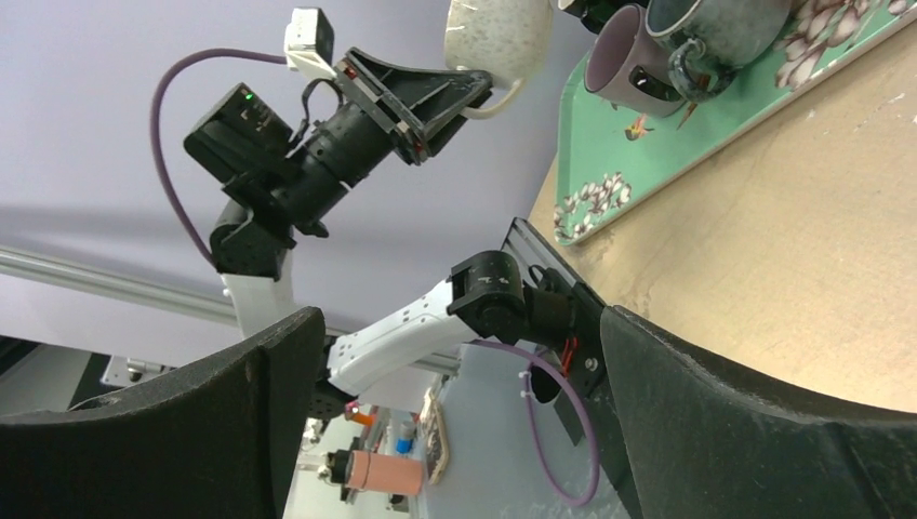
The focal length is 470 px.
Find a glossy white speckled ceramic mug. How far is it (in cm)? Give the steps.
Pixel: (497, 29)
Opposite edges: (446, 59), (544, 59)
Apparent span = 544 - 446 = 98 px
True span ≈ 8.5 cm
Depth = focal length · true span / apparent span = 470 · 8.5 / 98 = 40.8 cm
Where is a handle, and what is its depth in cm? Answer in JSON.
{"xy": [692, 49], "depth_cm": 37.3}
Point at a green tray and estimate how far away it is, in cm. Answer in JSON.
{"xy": [625, 151], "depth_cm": 55.4}
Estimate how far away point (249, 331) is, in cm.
50.5
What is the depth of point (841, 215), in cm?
30.2
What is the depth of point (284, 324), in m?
0.122
